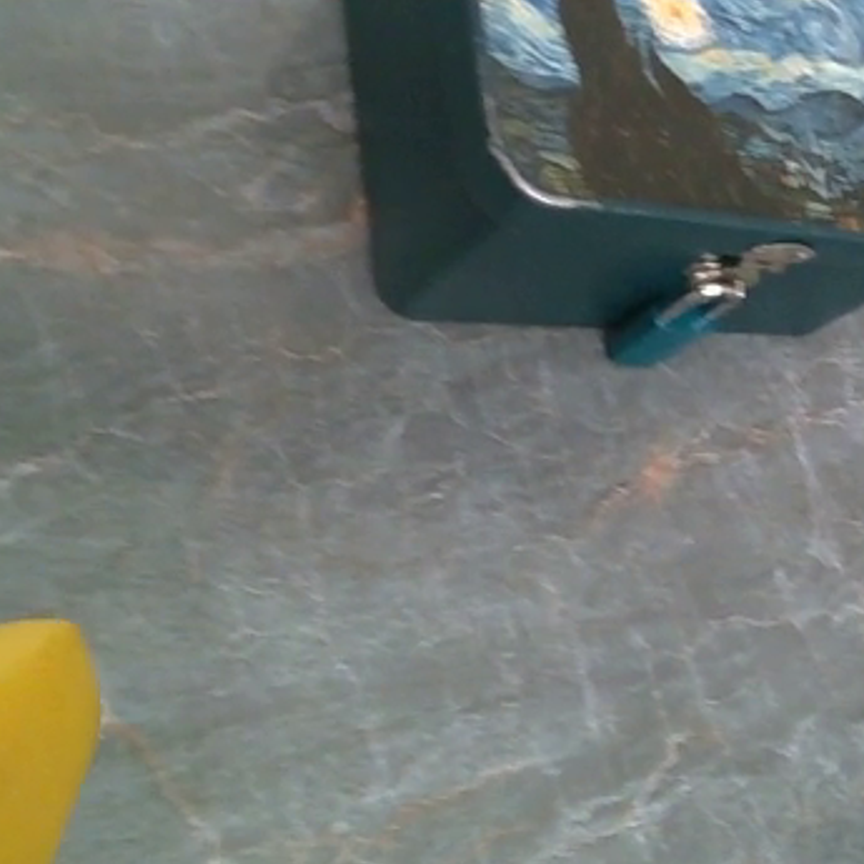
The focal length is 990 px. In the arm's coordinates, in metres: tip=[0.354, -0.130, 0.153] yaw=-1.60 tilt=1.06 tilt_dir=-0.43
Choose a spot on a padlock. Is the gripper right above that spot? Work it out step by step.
Padlock: pixel (654, 329)
Where the gripper would land: (195, 748)
Offset right in the image ≈ 0.103 m
Offset up in the image ≈ 0.111 m
Image right, in the arm's axes = (cos(yaw), sin(yaw)) = (cos(-1.60), sin(-1.60)) = (-0.029, -1.000)
Image up, in the arm's axes = (-sin(yaw), cos(yaw)) = (1.000, -0.029)
Move = offset right × image right + offset up × image up = 0.103 × (-0.029, -1.000) + 0.111 × (1.000, -0.029) = (0.108, -0.106) m
Target = tip + move = (0.354, -0.130) + (0.108, -0.106) = (0.462, -0.236) m
Distance to move = √(0.108² + (-0.106)²) = 0.151 m
Lined up (within 0.02 m)? 0.151 ≥ 0.02, so no
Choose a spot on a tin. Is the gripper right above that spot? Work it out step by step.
Tin: pixel (682, 51)
Where the gripper would land: (195, 748)
Offset right in the image ≈ 0.074 m
Offset up in the image ≈ 0.159 m
Image right, in the arm's axes = (cos(yaw), sin(yaw)) = (cos(-1.60), sin(-1.60)) = (-0.029, -1.000)
Image up, in the arm's axes = (-sin(yaw), cos(yaw)) = (1.000, -0.029)
Move = offset right × image right + offset up × image up = 0.074 × (-0.029, -1.000) + 0.159 × (1.000, -0.029) = (0.157, -0.079) m
Target = tip + move = (0.354, -0.130) + (0.157, -0.079) = (0.511, -0.209) m
Distance to move = √(0.157² + (-0.079)²) = 0.176 m
Lined up (within 0.02 m)? 0.176 ≥ 0.02, so no
